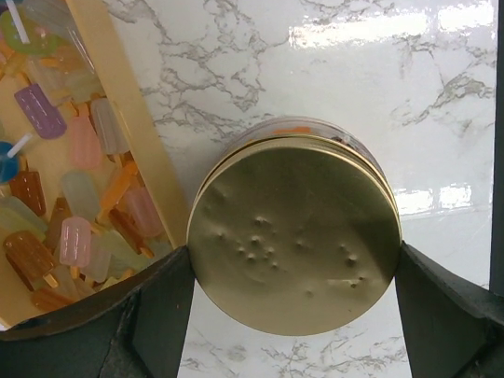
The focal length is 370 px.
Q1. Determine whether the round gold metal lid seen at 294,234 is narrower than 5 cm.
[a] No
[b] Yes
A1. a

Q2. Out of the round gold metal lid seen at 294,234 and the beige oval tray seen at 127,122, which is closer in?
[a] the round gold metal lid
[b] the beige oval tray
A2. a

